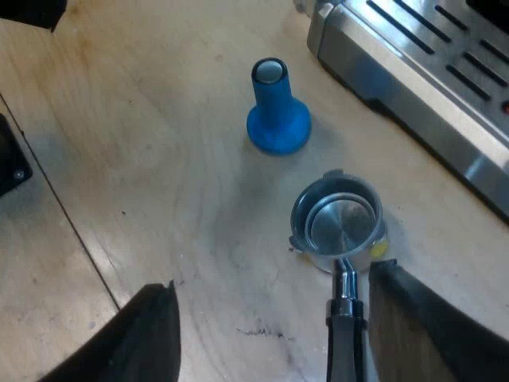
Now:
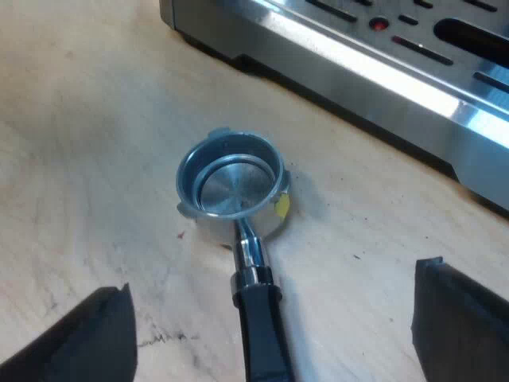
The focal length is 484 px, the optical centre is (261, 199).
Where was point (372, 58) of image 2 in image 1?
[499, 141]
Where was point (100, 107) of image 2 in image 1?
[239, 115]
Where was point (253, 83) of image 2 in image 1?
[377, 122]
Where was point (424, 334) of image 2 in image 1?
on the gripper
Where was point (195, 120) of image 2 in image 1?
[319, 145]
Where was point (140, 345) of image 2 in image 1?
[246, 334]
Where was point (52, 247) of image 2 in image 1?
[186, 232]
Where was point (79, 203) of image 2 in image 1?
[212, 199]
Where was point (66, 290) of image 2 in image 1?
[193, 272]
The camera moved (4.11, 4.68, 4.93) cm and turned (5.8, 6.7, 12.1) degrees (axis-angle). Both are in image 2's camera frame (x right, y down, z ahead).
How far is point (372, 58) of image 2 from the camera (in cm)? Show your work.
Same point in image 1: (499, 141)
Lens distortion: small
With the camera's turn undone = (499, 141) rotated by (-5.8, -6.7, -12.1) degrees = (419, 152)
Shift in y = 152 − 58 = 94 px
Pixels from centre = 152 − 199 = -47 px
Depth = (focal length × move down − pixels from centre × move ahead) / shift = (484 × 4.68 − (-47) × 4.93) / 94 = (2265.12 − (-231.71)) / 94 = 2496.83 / 94 = 26.6 cm
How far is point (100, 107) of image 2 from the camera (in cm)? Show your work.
Same point in image 1: (239, 115)
Lens distortion: small
With the camera's turn undone = (239, 115) rotated by (-5.8, -6.7, -12.1) degrees = (171, 176)
Shift in x = 171 − 100 = 71 px
Pixels from centre = 171 − 261 = -90 px
Depth = (focal length × move right − pixels from centre × move ahead) / shift = (484 × 4.11 − (-90) × 4.93) / 71 = (1989.24 − (-443.7)) / 71 = 2432.94 / 71 = 34.3 cm
